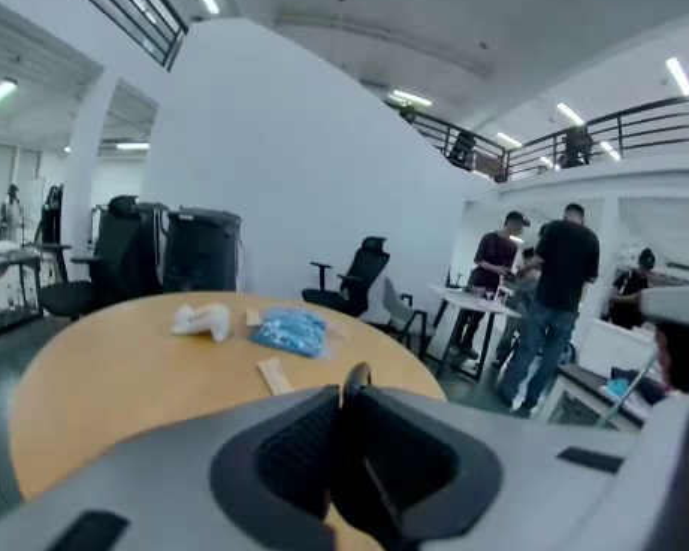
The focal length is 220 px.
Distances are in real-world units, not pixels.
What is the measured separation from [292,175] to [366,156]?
83.2 centimetres

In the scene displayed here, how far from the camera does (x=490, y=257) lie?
2112 mm

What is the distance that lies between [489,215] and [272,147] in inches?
195.14

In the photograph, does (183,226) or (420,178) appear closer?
(183,226)

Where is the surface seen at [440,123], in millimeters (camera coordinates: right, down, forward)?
(1863, -3019, 3734)

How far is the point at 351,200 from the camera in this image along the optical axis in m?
2.356

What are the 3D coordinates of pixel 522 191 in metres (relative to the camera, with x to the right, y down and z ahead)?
(3.303, -1.573, 3.388)

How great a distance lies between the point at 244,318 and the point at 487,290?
2118 mm

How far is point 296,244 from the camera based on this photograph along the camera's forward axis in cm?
236.7

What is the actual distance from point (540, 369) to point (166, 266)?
3.236 m

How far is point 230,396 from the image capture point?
373mm

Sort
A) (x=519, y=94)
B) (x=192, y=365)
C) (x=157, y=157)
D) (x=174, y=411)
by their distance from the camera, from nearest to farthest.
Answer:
(x=174, y=411)
(x=192, y=365)
(x=157, y=157)
(x=519, y=94)

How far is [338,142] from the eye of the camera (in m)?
2.219

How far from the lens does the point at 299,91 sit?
205.7 centimetres

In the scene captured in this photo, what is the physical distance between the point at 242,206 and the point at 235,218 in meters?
0.440

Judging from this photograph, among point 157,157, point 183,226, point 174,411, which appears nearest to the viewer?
point 174,411

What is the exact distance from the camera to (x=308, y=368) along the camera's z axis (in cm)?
51.9

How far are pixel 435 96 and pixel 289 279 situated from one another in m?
7.114

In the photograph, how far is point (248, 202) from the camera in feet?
7.312

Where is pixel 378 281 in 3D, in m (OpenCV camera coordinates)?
(0.392, 0.069, 2.553)

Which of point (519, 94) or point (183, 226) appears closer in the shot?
point (183, 226)

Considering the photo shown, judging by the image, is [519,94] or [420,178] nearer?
[420,178]

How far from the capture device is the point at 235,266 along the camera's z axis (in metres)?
1.916
